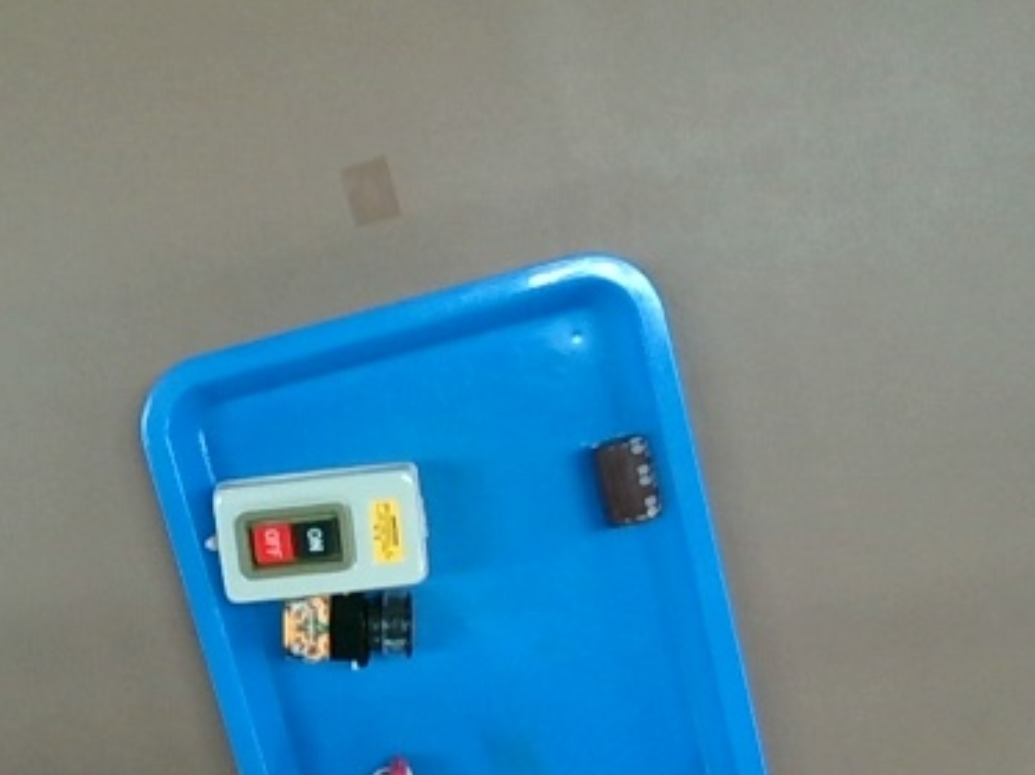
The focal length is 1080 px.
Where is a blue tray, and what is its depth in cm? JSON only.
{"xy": [574, 690], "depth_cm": 57.5}
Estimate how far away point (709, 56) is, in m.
0.529
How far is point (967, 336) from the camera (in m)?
0.550
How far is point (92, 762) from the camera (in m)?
0.582
